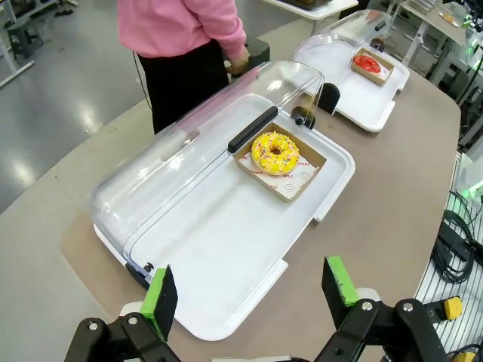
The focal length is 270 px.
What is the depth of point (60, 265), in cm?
121.6
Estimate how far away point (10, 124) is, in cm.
167.2
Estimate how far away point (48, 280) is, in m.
1.161
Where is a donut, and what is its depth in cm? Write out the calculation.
Position in the image: (275, 154)
Edge pixels: (254, 143), (296, 164)
Size in the image = √((296 − 254)² + (164 − 143)²) = 47 px
Physical size ≈ 9.0 cm
Depth = focal length × physical size ÷ size in the image = 270 × 9.0 ÷ 47 = 51.7 cm
